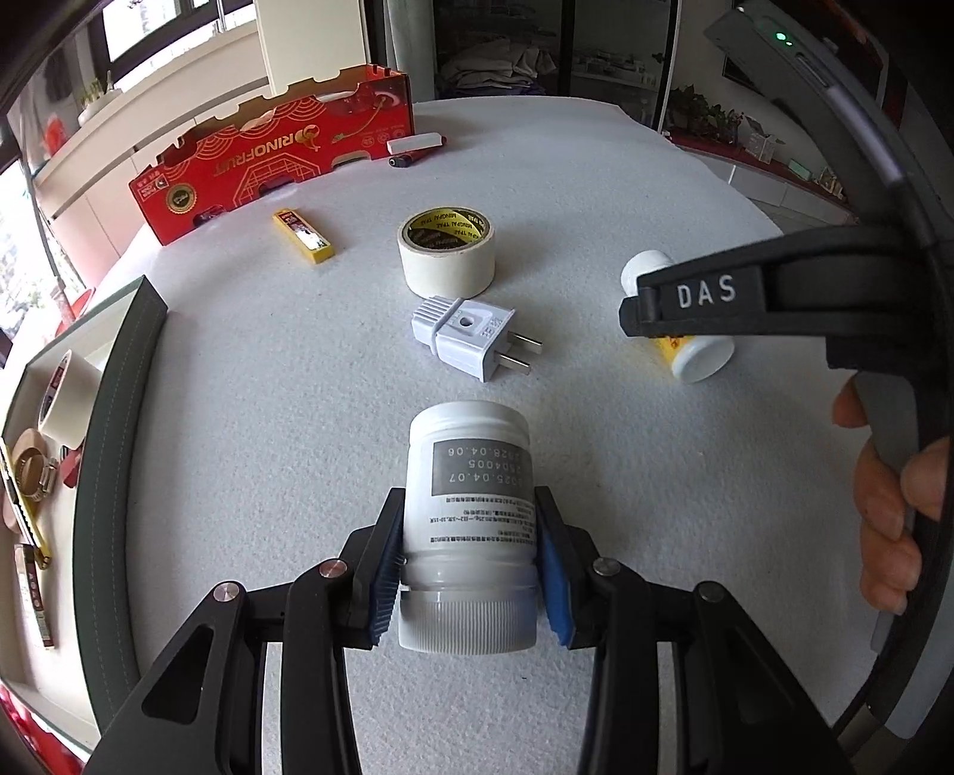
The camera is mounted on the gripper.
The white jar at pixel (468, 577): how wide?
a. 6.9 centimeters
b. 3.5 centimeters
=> b
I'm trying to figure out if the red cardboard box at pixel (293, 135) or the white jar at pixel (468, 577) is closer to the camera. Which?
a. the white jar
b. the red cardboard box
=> a
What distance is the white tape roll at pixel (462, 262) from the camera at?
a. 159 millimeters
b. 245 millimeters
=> a
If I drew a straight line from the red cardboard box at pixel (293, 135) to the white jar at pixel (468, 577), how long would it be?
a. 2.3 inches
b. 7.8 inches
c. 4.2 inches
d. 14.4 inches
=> d
